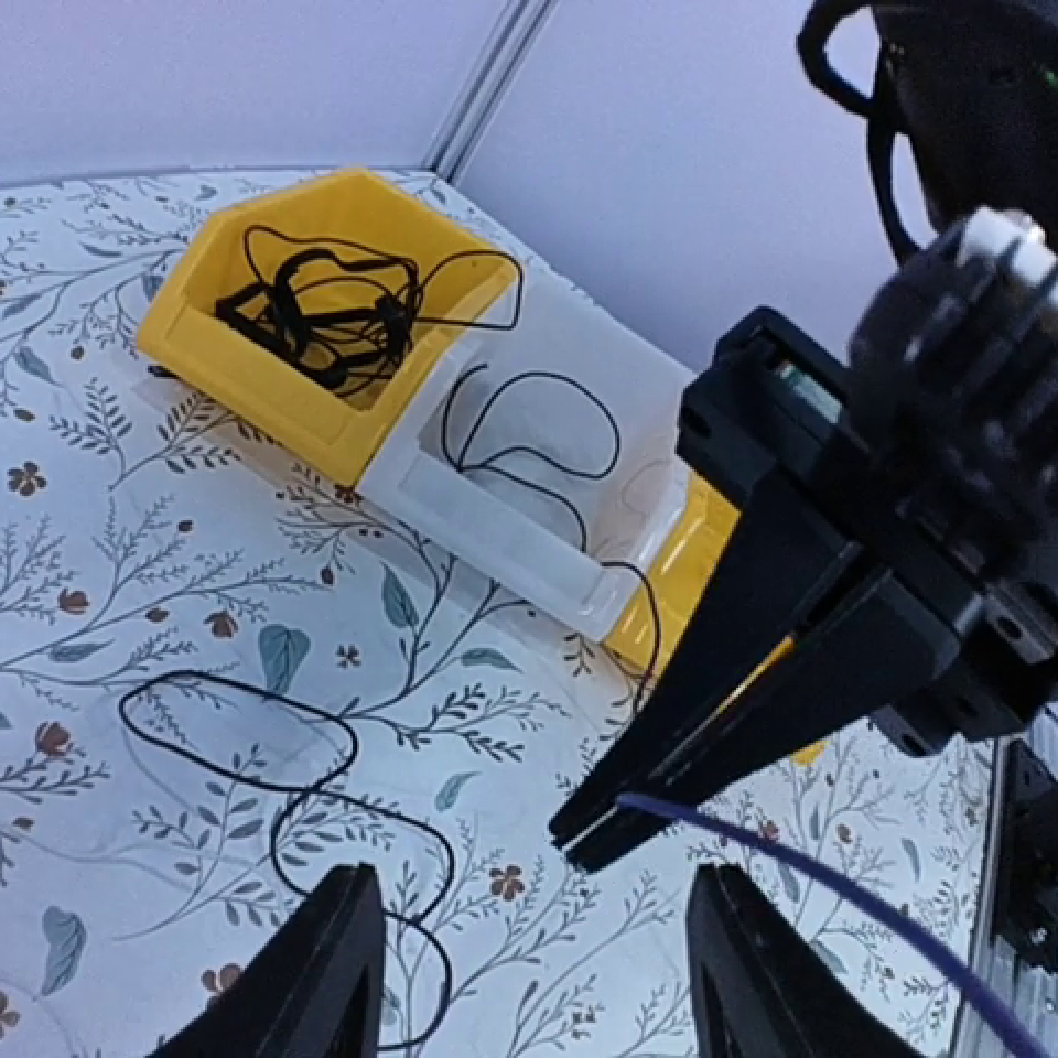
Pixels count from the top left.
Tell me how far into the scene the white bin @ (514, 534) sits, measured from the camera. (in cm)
30.5 centimeters

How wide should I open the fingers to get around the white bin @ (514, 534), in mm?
118 millimeters

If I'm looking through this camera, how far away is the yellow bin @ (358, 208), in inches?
15.3 inches

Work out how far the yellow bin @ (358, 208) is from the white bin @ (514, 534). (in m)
0.219 meters

